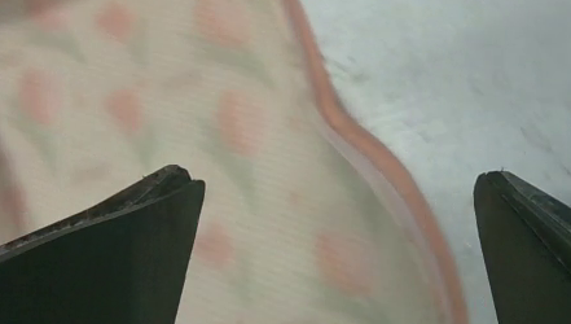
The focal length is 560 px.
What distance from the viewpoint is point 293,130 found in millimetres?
245

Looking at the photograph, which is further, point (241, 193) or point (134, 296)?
point (241, 193)

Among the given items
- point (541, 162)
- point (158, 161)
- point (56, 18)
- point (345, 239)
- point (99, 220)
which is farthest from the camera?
point (56, 18)

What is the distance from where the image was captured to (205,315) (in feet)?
0.839

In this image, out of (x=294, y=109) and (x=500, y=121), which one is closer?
(x=500, y=121)

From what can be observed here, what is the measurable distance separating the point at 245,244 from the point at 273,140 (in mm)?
46

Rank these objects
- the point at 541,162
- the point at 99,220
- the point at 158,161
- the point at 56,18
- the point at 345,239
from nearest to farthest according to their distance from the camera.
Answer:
the point at 99,220, the point at 541,162, the point at 345,239, the point at 158,161, the point at 56,18

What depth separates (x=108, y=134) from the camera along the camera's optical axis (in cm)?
27.9

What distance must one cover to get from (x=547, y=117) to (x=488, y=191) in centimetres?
9.3

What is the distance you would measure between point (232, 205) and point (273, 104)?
0.048 m

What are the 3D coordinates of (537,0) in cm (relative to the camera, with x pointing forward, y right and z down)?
(21.0, 10.1, -6.4)

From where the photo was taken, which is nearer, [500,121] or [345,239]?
[500,121]

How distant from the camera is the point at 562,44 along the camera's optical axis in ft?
0.678

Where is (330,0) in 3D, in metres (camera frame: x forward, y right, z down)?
(0.242, 0.020, -0.071)

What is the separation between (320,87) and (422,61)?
4.5cm

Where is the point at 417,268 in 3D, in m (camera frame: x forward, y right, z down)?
(0.224, 0.053, 0.042)

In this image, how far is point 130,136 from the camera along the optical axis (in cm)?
27.4

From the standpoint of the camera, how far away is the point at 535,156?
8.23 inches

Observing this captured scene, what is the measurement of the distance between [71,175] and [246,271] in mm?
101

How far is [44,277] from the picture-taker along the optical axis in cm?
8.4

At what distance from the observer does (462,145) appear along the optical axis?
0.219 m

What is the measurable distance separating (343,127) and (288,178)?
3.3 centimetres

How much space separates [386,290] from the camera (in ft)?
0.748
